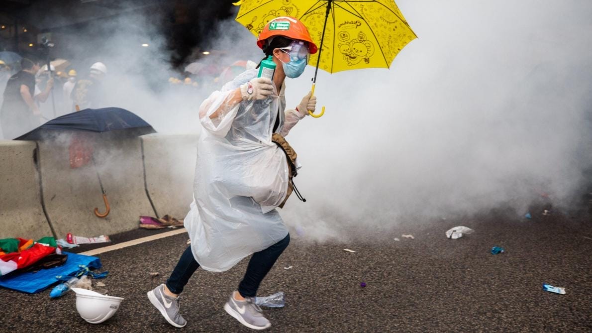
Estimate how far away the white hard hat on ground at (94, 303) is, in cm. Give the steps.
Opposite edges: (71, 288), (122, 300)
Physical size ≈ 27.5 cm
Size in pixels = √((122 − 71)² + (300 − 288)²) = 52 px
Focal length ≈ 500 px
Distance from the camera = focal length × physical size ÷ size in pixels = 500 × 27.5 ÷ 52 = 264.4 cm
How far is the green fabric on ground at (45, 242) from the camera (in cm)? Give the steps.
Opposite edges: (36, 240), (57, 246)
Physical size ≈ 16.7 cm
Size in pixels = √((57 − 36)² + (246 − 240)²) = 22 px
Distance from the camera = focal length × physical size ÷ size in pixels = 500 × 16.7 ÷ 22 = 379.5 cm
